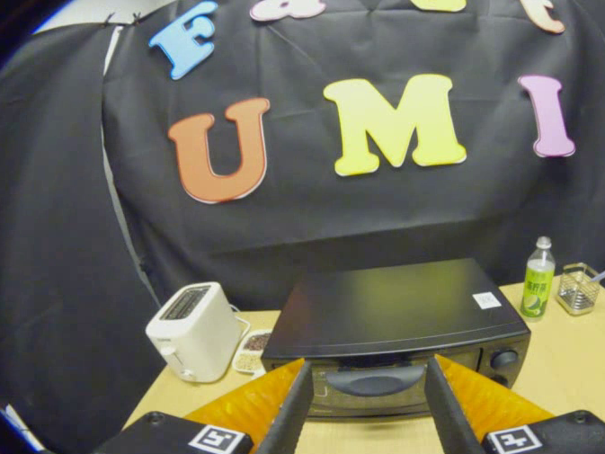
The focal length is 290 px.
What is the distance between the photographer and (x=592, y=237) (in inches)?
24.16

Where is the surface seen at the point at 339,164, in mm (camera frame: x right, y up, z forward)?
(92, 189, 749)

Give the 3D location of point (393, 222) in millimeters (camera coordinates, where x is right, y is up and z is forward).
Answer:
(241, 15, 748)

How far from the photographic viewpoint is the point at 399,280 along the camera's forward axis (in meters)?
0.424

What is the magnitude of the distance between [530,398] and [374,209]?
2.057ft

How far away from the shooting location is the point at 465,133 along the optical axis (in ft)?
2.193

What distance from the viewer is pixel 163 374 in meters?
0.511

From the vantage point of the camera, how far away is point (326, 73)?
0.706m

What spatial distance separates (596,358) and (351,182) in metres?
0.739

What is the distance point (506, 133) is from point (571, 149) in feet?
0.865

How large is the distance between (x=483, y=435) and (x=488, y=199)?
2.613 feet

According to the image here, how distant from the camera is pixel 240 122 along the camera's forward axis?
76.8cm

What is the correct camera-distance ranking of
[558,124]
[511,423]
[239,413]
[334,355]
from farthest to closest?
[558,124], [334,355], [239,413], [511,423]

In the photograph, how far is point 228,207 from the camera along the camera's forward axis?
0.816 meters

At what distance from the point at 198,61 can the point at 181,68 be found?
67 mm

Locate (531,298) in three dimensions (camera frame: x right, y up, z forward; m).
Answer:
(0.441, -0.157, 0.418)

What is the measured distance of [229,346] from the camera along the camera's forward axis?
1.838 ft

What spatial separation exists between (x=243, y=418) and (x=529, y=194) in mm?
912

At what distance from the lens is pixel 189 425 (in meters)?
0.067

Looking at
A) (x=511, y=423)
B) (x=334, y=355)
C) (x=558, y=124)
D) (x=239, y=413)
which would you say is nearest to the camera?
(x=511, y=423)

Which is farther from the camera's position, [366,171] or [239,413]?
[366,171]

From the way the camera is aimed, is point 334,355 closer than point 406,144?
Yes

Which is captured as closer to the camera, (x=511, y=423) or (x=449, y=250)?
(x=511, y=423)
